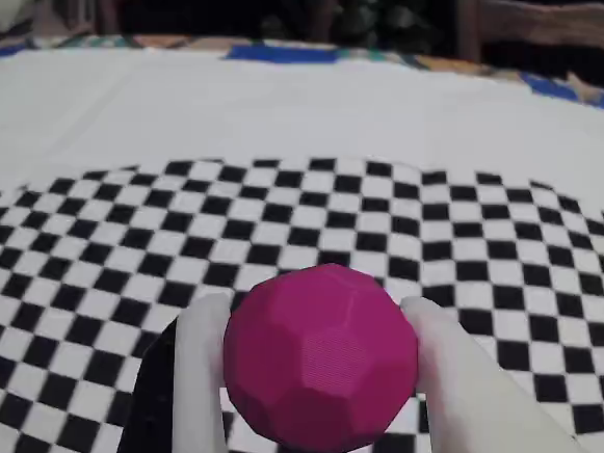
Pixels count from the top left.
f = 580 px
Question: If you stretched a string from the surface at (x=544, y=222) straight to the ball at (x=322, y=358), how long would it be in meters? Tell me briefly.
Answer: Best guess: 0.311 m.

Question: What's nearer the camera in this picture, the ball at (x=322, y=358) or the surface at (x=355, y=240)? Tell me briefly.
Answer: Should be the ball at (x=322, y=358).

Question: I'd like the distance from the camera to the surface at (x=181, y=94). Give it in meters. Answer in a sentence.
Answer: It's 0.499 m away.

